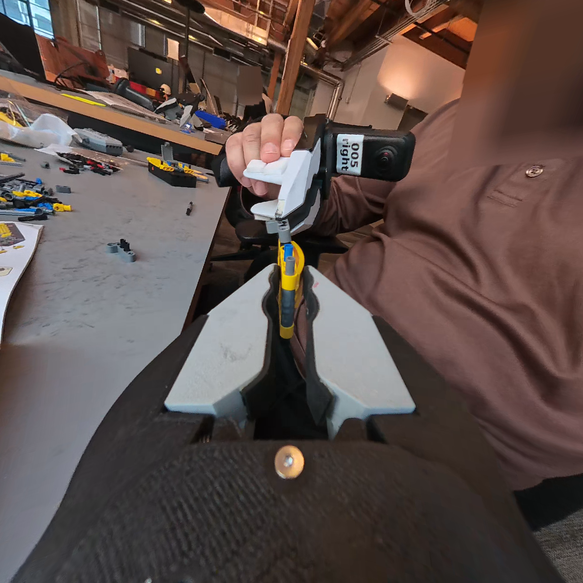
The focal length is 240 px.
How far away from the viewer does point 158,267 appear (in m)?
0.257

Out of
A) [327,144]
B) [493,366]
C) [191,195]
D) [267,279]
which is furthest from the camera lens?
[191,195]

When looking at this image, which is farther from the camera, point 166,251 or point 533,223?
point 166,251

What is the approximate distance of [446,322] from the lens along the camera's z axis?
22.2 cm

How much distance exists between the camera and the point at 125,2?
15.659ft

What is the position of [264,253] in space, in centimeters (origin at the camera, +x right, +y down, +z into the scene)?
(-11.4, -15.6, 101.8)

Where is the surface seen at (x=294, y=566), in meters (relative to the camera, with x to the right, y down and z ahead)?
(0.000, 0.043, 0.038)

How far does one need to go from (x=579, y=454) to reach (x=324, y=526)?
0.265 meters

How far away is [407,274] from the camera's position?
0.846 feet

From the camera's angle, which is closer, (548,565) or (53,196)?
(548,565)

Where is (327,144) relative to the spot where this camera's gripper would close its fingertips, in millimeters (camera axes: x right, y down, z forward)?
(35, -125, 81)

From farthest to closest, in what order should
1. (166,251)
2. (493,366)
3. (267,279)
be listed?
(166,251), (493,366), (267,279)

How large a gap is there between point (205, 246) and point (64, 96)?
762 mm

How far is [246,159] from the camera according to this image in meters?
0.237

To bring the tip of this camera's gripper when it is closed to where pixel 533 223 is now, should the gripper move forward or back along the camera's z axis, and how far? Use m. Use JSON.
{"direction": "forward", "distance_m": 0.057}

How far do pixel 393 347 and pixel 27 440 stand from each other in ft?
0.544

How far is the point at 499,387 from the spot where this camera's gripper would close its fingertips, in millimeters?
196

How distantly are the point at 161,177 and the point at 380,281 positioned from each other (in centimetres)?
53.1

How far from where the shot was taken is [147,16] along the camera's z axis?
487.5 centimetres

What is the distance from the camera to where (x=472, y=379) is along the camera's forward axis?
0.204 m

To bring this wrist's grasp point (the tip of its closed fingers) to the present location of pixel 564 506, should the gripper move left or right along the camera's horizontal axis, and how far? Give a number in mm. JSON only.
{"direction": "right", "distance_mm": 333}

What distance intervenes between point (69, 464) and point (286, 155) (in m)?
0.234

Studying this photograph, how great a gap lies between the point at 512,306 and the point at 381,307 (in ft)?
0.342

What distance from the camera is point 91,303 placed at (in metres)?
0.191

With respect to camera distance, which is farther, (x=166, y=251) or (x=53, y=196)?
(x=53, y=196)

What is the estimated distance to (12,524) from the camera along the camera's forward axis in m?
0.091

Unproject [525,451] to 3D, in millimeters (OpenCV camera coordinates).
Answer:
(189, 129, 198)
